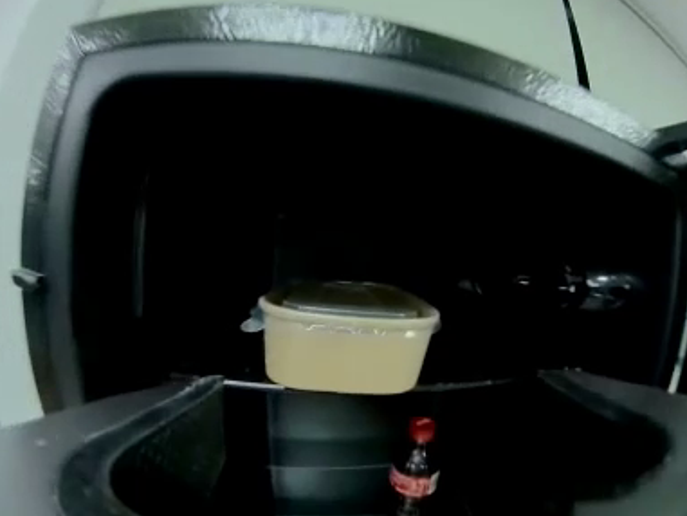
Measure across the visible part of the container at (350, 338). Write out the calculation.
True size ≈ 9.2 cm
Edge pixels: (264, 333), (430, 341)
Size in the image = √((430 − 264)² + (341 − 333)²) = 166 px
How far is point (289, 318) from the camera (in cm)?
13.5
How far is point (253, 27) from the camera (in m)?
0.075
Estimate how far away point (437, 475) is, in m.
0.260
